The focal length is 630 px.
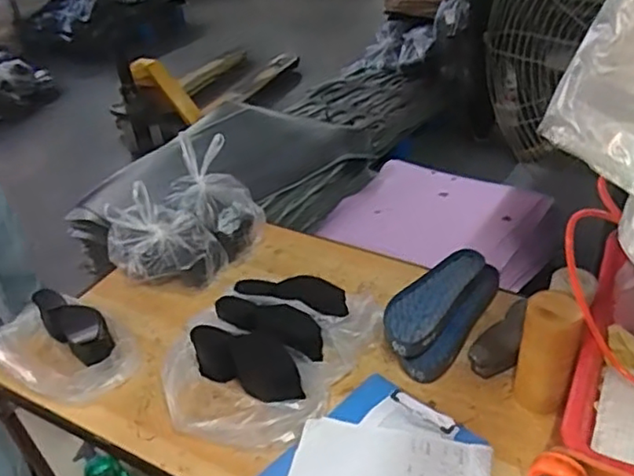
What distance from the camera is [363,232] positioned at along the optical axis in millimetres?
2057

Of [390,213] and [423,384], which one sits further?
[390,213]

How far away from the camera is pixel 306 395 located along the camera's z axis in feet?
3.27

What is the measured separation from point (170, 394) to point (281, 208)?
3.345ft

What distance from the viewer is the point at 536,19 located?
121.3 cm

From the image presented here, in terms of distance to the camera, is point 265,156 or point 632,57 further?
point 265,156

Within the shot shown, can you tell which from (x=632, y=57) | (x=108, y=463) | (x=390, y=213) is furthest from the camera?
(x=390, y=213)

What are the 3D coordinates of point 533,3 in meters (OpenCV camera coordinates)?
(0.412, -0.445, 1.193)

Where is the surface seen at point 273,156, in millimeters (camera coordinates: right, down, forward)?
(-162, -307, 2382)

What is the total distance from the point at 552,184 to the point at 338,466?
6.303 ft

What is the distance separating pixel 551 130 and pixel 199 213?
91.0 cm

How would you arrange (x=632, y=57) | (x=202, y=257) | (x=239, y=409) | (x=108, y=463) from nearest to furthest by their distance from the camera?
(x=632, y=57), (x=239, y=409), (x=202, y=257), (x=108, y=463)

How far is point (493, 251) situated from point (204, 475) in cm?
126.8

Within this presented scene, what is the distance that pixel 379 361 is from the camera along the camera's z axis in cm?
107.7

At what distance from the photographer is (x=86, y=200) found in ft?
6.96

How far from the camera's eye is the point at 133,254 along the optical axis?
4.184 feet

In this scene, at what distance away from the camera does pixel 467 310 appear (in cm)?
111.4

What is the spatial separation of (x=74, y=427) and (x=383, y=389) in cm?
52.0

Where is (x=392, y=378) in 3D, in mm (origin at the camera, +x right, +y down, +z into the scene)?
(130, 243, 1069)

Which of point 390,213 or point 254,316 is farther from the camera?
point 390,213

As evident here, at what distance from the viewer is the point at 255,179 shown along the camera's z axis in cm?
225.6

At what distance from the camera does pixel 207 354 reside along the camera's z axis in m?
1.08

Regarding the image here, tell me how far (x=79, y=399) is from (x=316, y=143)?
152.8 cm
